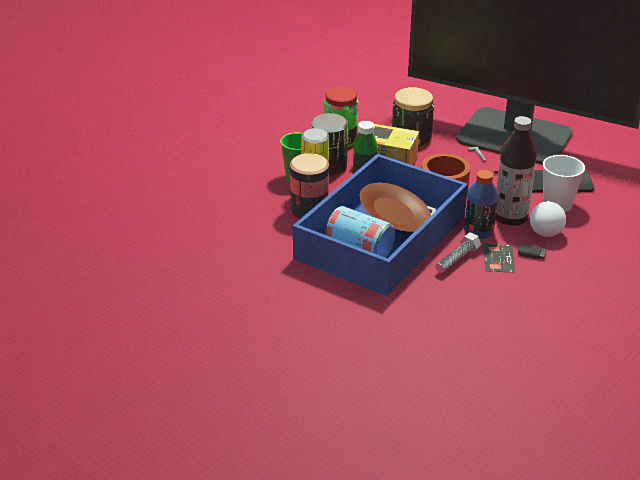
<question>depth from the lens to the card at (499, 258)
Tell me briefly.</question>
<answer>Depth: 2.08 m.</answer>
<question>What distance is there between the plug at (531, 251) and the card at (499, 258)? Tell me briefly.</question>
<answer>Straight line: 0.06 m.</answer>
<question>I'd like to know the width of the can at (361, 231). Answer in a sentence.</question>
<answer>It measures about 0.06 m.</answer>
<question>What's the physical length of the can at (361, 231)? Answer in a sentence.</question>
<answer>It comes to about 0.12 m.</answer>
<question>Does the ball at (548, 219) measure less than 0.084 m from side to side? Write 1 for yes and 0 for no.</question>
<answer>1</answer>
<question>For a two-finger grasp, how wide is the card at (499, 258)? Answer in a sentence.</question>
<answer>I'd put it at 0.05 m.</answer>
